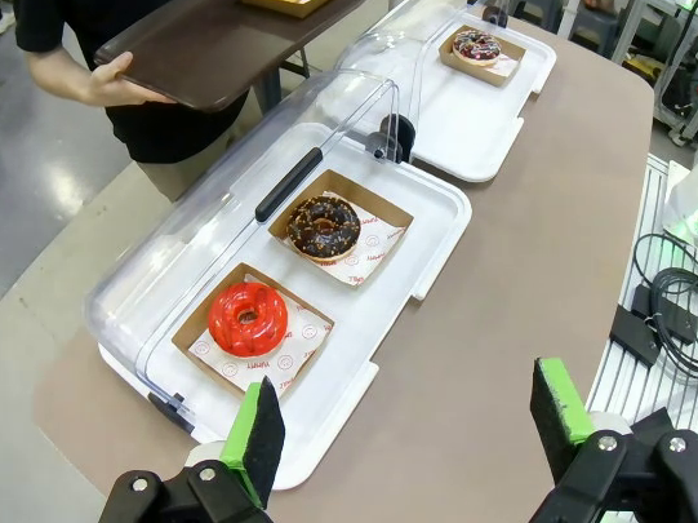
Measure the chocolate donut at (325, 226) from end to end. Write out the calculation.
Actual size ~ 9.0 cm
Edge pixels: (300, 252), (348, 204)
Size in pixels = sqrt((348 - 300)**2 + (252 - 204)**2) = 68 px
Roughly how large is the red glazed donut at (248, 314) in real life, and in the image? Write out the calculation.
Actual size ~ 8.9 cm
Edge pixels: (209, 320), (287, 320)
Size in pixels = 287 - 209 = 78 px
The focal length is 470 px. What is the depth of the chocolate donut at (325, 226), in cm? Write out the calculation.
Distance from the camera = focal length * actual size / size in pixels = 470 * 9.0 / 68 = 62.2 cm
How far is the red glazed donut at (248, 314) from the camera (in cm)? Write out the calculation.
Distance from the camera = focal length * actual size / size in pixels = 470 * 8.9 / 78 = 53.6 cm
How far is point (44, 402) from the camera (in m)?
0.46
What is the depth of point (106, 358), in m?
0.49
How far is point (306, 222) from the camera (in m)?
0.60
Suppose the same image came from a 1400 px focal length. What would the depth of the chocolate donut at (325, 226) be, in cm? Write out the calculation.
Distance from the camera = focal length * actual size / size in pixels = 1400 * 9.0 / 68 = 185.3 cm
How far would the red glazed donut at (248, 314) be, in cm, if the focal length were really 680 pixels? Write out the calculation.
Distance from the camera = focal length * actual size / size in pixels = 680 * 8.9 / 78 = 77.6 cm
